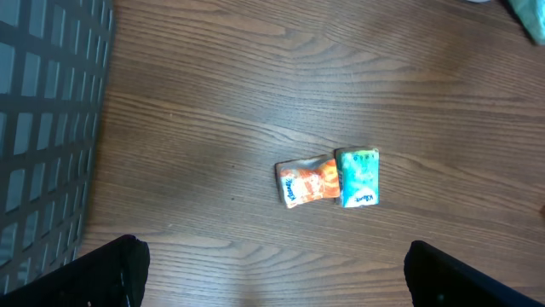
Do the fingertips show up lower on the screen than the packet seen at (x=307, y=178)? Yes.
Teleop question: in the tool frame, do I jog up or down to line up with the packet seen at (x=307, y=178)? Go down.
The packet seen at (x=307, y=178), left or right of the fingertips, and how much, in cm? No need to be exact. Estimate: 4 cm right.
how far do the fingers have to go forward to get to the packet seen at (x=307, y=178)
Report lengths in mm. Roughly 221 mm ahead of the tips.
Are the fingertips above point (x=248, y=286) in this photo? Yes.
